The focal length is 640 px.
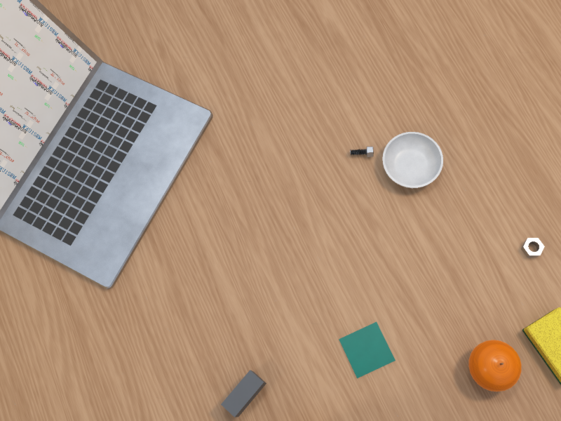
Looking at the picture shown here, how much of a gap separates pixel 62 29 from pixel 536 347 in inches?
33.67

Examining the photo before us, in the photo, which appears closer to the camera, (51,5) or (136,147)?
(136,147)

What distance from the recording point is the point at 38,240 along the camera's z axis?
0.99m

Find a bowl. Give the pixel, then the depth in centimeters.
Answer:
(412, 159), 99.4 centimeters

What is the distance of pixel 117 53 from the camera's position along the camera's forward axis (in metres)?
1.09

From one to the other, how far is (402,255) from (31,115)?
613 millimetres

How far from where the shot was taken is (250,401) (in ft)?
2.95

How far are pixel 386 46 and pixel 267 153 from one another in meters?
0.27

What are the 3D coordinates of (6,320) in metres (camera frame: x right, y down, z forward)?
(-0.416, 0.167, 0.973)

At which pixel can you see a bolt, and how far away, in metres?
(363, 151), 0.996 metres

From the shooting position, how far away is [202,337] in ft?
3.09

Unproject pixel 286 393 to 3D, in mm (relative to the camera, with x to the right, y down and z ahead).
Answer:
(8, 261, 910)

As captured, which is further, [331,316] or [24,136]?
[24,136]

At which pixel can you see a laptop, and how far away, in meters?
(83, 146), 1.034 meters

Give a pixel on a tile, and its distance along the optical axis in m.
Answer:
[367,349], 0.917 m

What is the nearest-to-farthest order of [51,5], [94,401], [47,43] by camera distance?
[94,401]
[47,43]
[51,5]

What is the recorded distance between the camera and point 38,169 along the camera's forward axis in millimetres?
1029

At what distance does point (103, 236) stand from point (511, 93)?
68.0 cm

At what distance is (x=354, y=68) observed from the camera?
3.451 ft

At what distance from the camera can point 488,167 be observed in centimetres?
98.5

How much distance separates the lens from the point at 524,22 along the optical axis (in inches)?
41.43
